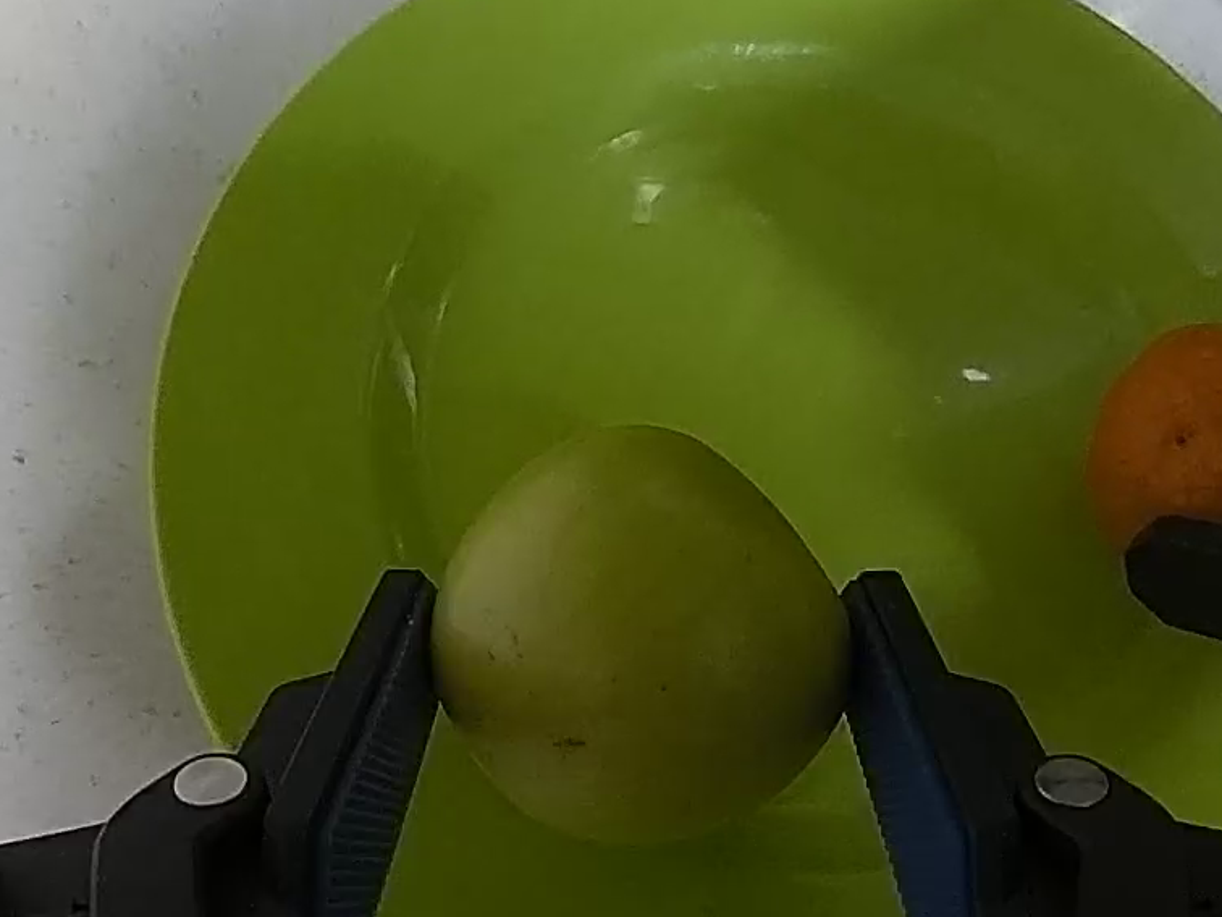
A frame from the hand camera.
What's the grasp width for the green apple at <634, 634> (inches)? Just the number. 1.7
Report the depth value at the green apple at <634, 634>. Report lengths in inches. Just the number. 3.8
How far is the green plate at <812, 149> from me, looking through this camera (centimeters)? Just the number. 19.4
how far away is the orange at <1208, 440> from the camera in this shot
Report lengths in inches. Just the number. 5.0
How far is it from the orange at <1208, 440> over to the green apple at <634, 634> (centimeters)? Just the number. 8.9
